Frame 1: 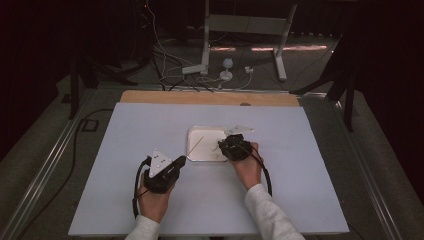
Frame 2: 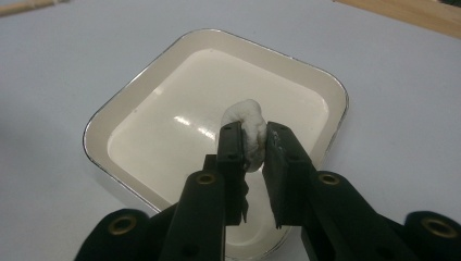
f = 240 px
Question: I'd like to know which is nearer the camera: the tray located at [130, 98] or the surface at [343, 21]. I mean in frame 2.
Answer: The tray located at [130, 98]

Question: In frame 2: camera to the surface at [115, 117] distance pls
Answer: Approximately 179 mm

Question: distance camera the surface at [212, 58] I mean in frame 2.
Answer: Approximately 218 mm

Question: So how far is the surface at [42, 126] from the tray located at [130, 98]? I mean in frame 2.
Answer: Approximately 75 mm

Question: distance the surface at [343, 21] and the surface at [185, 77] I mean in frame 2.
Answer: Approximately 176 mm

